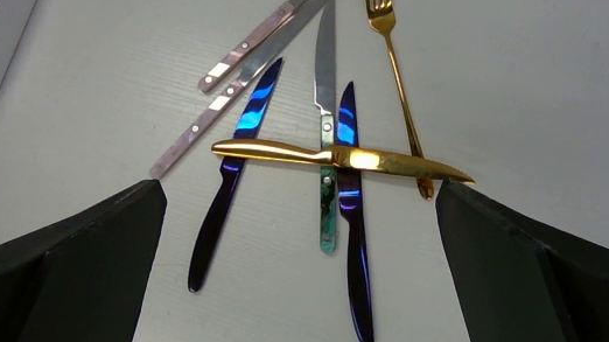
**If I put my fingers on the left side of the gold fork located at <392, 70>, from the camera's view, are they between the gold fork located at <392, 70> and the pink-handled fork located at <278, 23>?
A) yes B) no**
A

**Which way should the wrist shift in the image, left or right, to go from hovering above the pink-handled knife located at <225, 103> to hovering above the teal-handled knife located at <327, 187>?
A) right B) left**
A

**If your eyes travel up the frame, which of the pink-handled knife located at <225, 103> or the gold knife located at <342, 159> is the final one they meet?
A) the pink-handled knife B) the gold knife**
A

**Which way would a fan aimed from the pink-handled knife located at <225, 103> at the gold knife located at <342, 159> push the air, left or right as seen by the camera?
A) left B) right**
B

